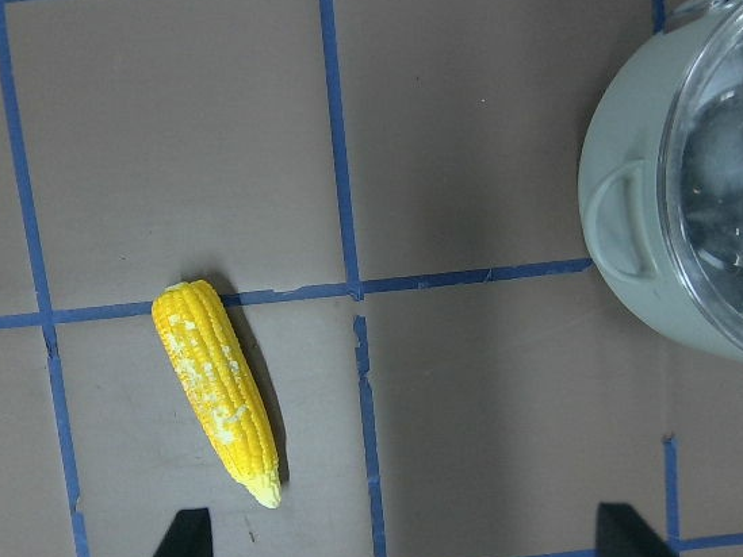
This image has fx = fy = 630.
Input: As a diptych made by cutting this image in two, which panel omits the lid located at (720, 145), left or right?
Output: left
Input: Name the side of the lid located at (720, 145) where the corn located at (191, 321) is, left or right.
Output: left
Input: If a level laser beam moves downward across the image from its top, which of the corn located at (191, 321) or the lid located at (720, 145) does it cross first?
Output: the lid
